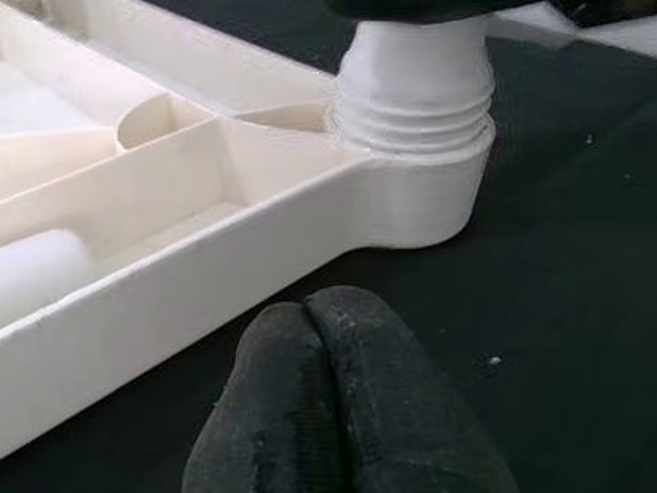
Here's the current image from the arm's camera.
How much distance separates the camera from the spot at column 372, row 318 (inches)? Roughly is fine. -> 3 inches
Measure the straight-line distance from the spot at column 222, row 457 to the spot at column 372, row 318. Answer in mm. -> 27 millimeters
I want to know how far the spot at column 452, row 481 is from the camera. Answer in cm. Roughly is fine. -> 6 centimeters
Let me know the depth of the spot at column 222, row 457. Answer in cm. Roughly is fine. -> 6 centimeters
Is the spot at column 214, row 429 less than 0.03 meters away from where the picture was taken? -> no
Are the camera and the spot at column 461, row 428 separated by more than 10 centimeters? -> no
